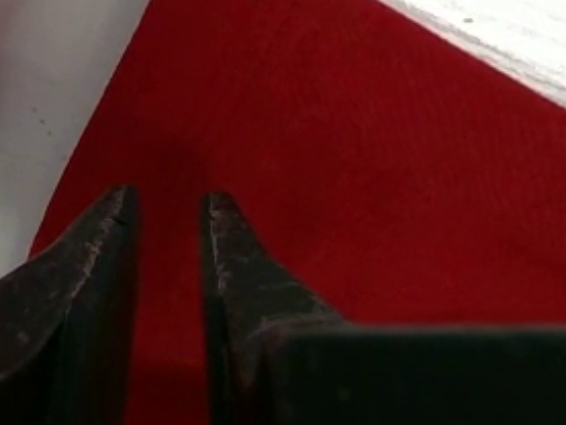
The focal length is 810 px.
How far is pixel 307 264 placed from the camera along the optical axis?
0.573 feet

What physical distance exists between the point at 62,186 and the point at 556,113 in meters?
0.10

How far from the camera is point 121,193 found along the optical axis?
0.14 m

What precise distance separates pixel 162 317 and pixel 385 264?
49 millimetres

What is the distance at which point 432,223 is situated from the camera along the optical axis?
0.17 m

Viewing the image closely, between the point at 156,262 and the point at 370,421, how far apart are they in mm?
141

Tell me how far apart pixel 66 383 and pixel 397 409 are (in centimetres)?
4.9

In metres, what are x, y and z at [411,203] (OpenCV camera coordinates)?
(0.026, -0.002, 0.171)

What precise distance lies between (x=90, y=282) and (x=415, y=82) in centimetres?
8.9

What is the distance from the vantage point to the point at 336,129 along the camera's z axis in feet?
0.54

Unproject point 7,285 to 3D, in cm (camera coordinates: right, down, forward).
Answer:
(-3.3, 0.9, 9.5)

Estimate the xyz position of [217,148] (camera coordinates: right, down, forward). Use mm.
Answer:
(-14, -13, 164)

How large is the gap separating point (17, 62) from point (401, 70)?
0.256ft

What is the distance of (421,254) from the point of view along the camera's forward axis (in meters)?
0.18

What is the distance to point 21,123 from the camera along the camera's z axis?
0.16 m

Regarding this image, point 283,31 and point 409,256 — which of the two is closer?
point 283,31

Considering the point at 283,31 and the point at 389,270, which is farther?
the point at 389,270

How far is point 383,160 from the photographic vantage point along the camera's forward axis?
0.17 meters

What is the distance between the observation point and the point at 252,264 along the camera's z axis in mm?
105

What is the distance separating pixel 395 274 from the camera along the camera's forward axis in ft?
0.58
